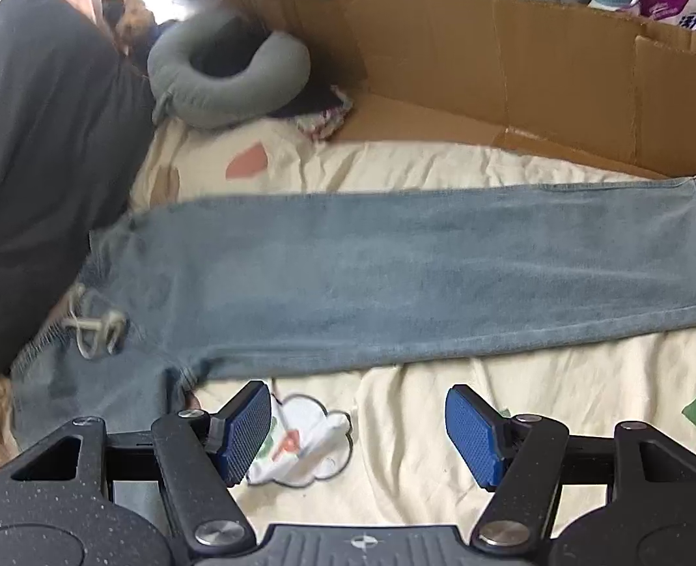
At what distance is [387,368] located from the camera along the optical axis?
0.521 metres

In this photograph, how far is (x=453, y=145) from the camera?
0.703 meters

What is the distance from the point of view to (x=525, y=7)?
0.537m

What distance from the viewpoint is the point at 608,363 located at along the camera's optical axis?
444 millimetres

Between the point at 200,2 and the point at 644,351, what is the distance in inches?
37.40

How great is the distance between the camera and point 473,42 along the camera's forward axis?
647 mm

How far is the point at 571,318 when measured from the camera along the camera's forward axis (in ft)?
1.576

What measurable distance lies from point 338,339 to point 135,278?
0.371 m

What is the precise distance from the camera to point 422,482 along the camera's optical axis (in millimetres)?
438

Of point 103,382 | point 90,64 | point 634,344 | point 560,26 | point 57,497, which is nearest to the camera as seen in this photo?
point 57,497

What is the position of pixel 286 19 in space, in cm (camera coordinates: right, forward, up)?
(-12.0, 82.3, 49.7)

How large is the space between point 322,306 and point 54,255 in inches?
20.86

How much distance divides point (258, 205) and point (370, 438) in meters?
0.403

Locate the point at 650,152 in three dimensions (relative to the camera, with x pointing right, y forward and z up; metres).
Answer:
(0.405, 0.547, 0.176)

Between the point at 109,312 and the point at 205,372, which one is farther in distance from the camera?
the point at 109,312

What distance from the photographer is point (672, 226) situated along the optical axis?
19.44 inches

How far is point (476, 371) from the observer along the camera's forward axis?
49.0 cm

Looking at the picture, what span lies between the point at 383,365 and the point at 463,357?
0.286 feet

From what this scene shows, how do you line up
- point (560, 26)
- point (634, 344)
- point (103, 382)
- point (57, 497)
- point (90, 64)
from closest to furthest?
point (57, 497) → point (634, 344) → point (560, 26) → point (103, 382) → point (90, 64)

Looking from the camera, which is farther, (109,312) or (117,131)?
(117,131)

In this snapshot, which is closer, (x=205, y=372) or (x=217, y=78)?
(x=205, y=372)

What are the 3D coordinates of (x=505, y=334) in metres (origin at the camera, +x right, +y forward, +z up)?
(0.166, 0.495, -0.055)

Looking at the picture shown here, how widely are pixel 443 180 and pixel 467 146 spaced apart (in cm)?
8.2
